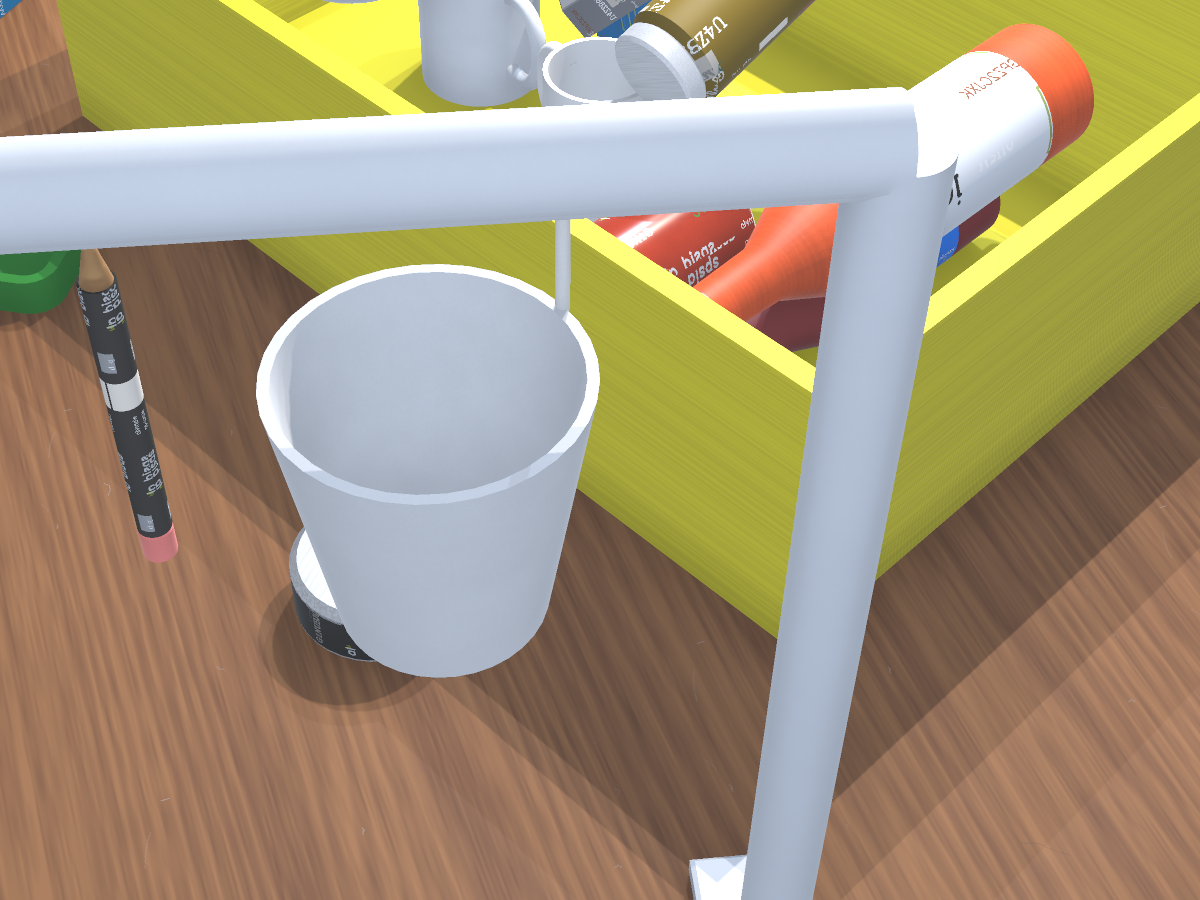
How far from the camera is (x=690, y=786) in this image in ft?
2.79

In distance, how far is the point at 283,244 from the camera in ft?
3.53

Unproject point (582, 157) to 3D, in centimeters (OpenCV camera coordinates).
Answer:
(-0.4, -6.5, 41.3)

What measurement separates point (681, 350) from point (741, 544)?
0.351ft

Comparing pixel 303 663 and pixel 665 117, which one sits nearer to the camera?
pixel 665 117

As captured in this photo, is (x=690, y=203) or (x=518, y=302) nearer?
(x=690, y=203)

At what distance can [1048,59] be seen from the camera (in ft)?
3.34

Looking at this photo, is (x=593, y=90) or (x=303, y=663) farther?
(x=593, y=90)

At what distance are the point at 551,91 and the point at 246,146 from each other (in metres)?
0.67

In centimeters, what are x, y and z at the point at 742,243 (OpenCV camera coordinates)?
(8.0, -11.6, 103.9)

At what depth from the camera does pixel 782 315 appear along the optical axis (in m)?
1.00

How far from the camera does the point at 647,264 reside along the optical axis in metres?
0.84

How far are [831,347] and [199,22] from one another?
638 millimetres

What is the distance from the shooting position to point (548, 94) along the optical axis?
106.6 centimetres

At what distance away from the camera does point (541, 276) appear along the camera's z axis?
35.09 inches

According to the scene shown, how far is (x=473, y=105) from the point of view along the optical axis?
1197mm

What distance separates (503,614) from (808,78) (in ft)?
2.73
